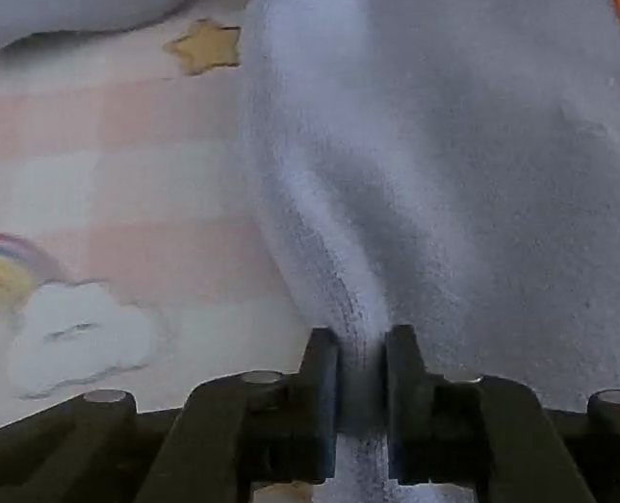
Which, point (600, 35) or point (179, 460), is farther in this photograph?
point (600, 35)

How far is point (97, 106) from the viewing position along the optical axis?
0.694 feet

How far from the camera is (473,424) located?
9.7cm

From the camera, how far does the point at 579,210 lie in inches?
7.02

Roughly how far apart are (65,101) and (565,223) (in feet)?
0.50

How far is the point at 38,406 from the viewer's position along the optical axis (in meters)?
0.17

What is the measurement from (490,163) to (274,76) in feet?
0.21

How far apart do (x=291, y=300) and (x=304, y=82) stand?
0.06m

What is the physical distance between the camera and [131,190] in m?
0.20

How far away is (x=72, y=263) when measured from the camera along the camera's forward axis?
18.6cm

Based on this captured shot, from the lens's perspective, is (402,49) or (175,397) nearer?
(175,397)

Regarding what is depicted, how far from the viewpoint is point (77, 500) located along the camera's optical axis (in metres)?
0.07

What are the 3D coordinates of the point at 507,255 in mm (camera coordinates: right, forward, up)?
(49, 174, -1)

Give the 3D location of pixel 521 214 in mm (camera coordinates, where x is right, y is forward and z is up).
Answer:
(54, 179, 9)

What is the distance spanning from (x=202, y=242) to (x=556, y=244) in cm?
9.1

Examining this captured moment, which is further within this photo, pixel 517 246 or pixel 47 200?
pixel 47 200

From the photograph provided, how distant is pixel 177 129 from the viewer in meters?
0.21

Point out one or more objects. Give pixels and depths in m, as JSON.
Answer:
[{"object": "small star", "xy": [206, 45], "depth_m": 0.223}]
